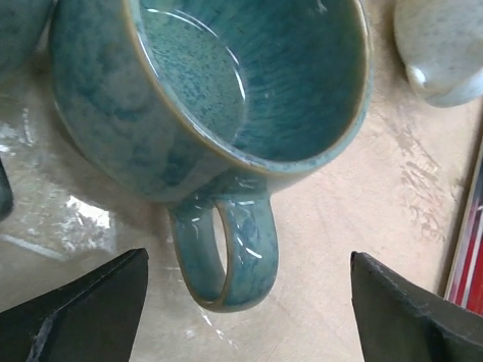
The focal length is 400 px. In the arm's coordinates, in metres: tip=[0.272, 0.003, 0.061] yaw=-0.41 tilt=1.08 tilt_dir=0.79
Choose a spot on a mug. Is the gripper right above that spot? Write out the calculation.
Mug: at (212, 66)
Where the gripper would land: (248, 260)
Error right in the image ≈ 0.003 m
Error up in the image ≈ 0.091 m
Image right, in the arm's axes = (cos(yaw), sin(yaw)) = (cos(-0.41), sin(-0.41)) = (0.917, -0.399)
Image up, in the arm's axes = (-sin(yaw), cos(yaw)) = (0.399, 0.917)
Move = error right × image right + error up × image up = 0.003 × (0.917, -0.399) + 0.091 × (0.399, 0.917) = (0.039, 0.082) m
New position = tip + move = (0.272, 0.003) + (0.039, 0.082) = (0.311, 0.085) m
Length of the move = √(0.039² + 0.082²) = 0.091 m
Lined up (within 0.02 m)? 0.091 ≥ 0.02, so no
